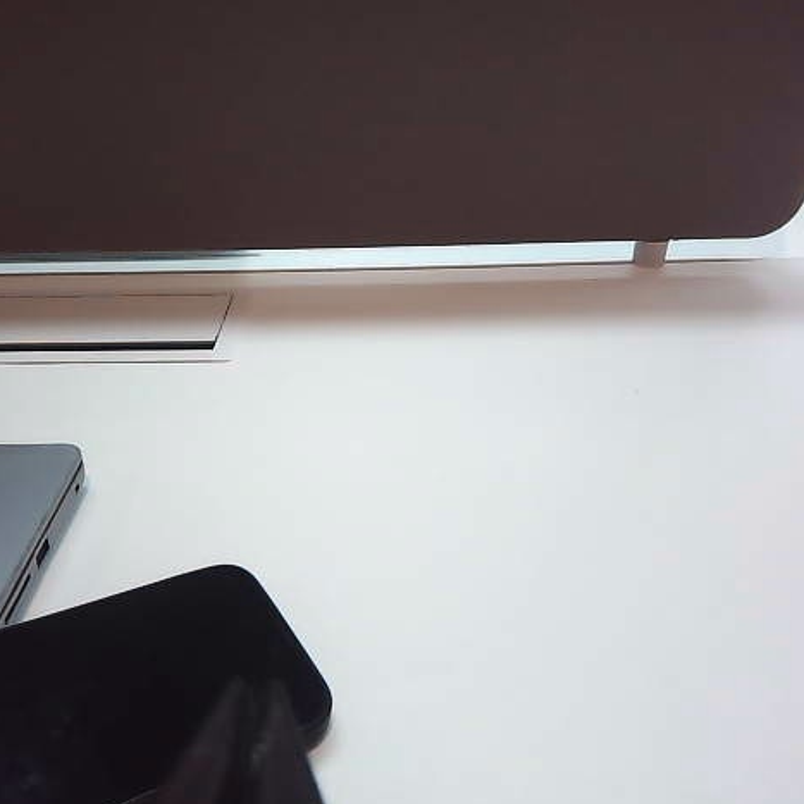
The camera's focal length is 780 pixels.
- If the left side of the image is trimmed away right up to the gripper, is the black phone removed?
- Yes.
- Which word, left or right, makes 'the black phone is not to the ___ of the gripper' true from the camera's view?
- Right.
